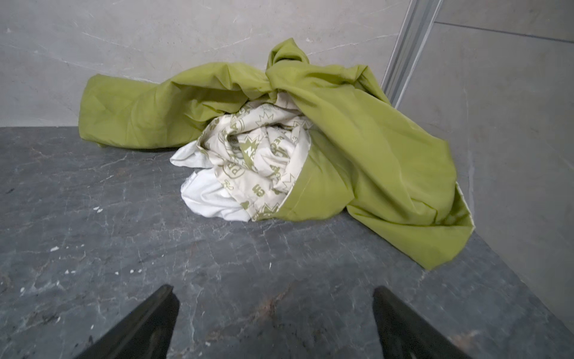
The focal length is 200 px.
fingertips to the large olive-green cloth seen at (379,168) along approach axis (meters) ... 0.11
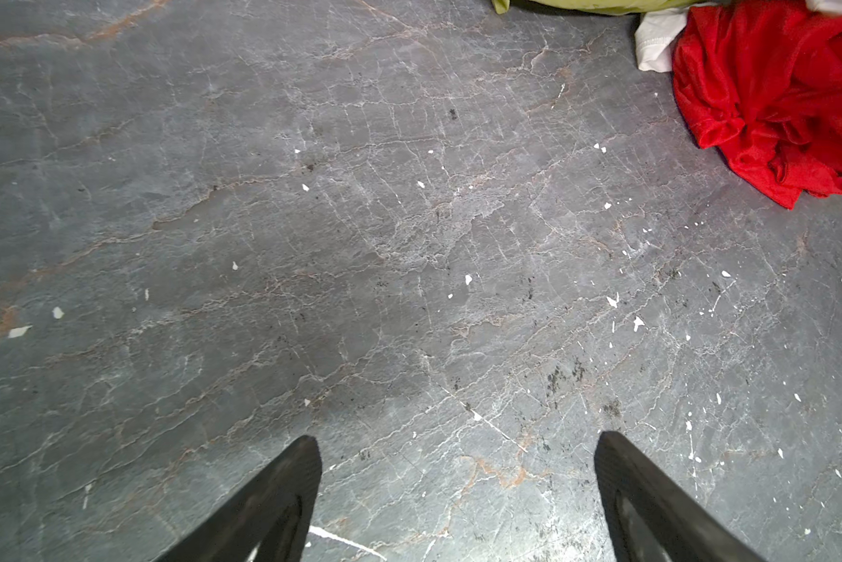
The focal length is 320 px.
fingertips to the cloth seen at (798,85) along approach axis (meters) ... 0.25
